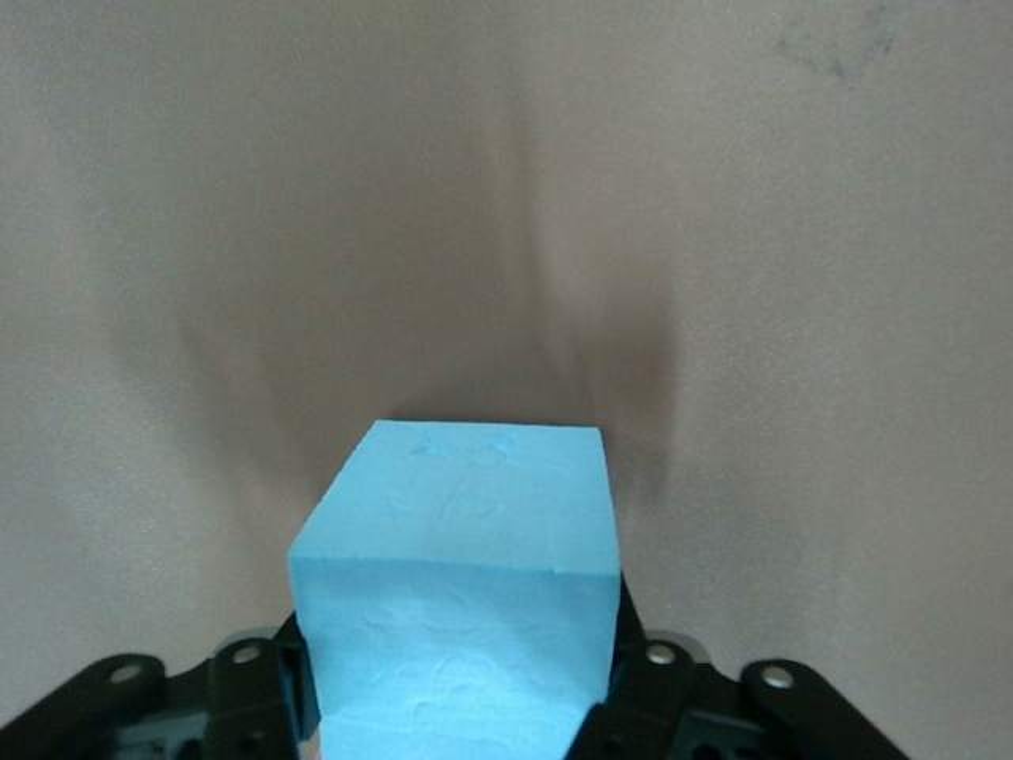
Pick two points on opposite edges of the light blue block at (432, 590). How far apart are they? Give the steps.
Physical span ≈ 5.9 cm
Edge pixels: (293, 590), (618, 590)
Span in the image = 618 - 293 = 325 px
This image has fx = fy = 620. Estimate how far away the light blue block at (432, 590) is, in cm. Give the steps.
Distance from the camera = focal length × physical span / span in the image = 620 × 5.9 / 325 = 11.3 cm
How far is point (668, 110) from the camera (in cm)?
13.4
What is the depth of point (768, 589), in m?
0.169
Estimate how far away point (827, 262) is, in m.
0.139
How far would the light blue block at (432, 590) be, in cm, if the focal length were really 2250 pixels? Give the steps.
Distance from the camera = focal length × physical span / span in the image = 2250 × 5.9 / 325 = 40.8 cm
